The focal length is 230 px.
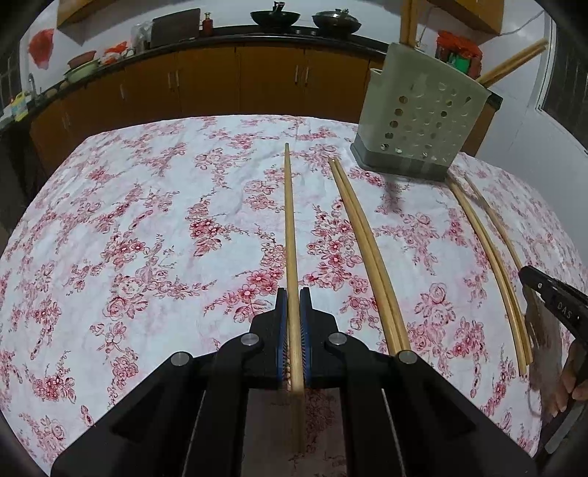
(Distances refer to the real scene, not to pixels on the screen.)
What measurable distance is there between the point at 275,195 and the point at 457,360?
0.640 feet

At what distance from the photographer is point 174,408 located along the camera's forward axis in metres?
0.042

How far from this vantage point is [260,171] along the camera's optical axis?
212 millimetres

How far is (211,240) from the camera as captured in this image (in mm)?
154

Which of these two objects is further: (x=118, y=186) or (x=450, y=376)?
(x=118, y=186)

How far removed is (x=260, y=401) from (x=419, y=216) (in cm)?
20.3

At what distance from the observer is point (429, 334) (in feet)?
0.402

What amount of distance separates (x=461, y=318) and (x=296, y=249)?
0.457 feet

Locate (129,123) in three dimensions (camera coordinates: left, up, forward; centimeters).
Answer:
(114.4, 80.4, 112.4)

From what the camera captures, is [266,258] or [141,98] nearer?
[266,258]

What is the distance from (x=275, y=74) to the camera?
1.040m

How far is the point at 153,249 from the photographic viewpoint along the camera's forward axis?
0.470ft

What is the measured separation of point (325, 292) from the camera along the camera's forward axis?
138 mm

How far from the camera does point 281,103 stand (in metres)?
1.187

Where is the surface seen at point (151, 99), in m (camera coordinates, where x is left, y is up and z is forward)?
(0.902, 0.887, 1.036)

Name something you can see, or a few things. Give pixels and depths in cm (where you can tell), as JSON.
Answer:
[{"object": "pale green perforated utensil holder", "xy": [419, 121], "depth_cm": 18.5}, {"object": "long wooden chopstick", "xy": [289, 220]}]

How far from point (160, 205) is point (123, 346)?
0.121 m

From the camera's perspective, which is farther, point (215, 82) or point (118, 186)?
point (215, 82)
